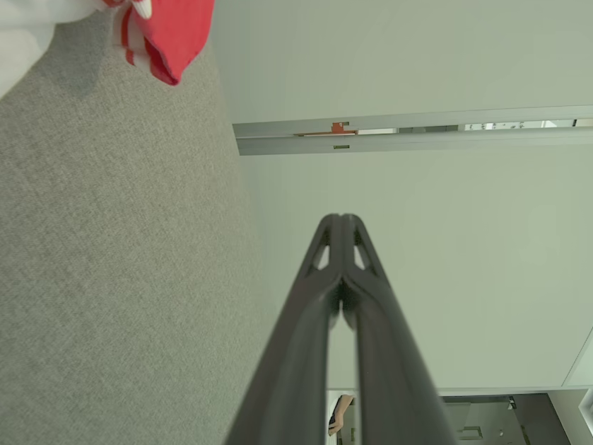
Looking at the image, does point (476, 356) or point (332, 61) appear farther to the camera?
point (476, 356)

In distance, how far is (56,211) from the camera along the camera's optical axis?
0.176m

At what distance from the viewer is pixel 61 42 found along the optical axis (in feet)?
0.571

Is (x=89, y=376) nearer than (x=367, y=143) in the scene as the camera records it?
Yes

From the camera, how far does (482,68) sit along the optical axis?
0.591m

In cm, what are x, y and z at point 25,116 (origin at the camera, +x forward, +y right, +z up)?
(15.9, -12.0, 4.7)

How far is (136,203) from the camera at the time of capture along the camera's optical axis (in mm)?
230

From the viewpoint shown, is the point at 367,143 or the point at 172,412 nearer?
the point at 172,412

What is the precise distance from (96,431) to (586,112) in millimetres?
841

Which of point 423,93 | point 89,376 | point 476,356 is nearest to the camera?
point 89,376

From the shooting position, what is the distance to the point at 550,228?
0.754 meters

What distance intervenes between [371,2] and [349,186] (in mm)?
366

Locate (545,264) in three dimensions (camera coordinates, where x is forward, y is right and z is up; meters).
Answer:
(0.814, 0.630, -0.108)

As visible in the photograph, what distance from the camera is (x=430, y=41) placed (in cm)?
58.2

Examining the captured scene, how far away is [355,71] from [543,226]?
1.856 feet

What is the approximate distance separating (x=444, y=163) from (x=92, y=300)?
0.689m

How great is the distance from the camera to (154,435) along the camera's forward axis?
9.82 inches

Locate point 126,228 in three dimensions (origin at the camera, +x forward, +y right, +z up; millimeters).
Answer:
(221, -104, -3)

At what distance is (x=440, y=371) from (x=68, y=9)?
125.9 cm

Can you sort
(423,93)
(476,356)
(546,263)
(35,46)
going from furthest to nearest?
(476,356)
(546,263)
(423,93)
(35,46)

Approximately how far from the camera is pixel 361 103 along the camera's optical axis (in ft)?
2.194

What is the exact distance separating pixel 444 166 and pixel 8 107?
28.36 inches

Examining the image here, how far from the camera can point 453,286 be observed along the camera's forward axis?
90.0 centimetres
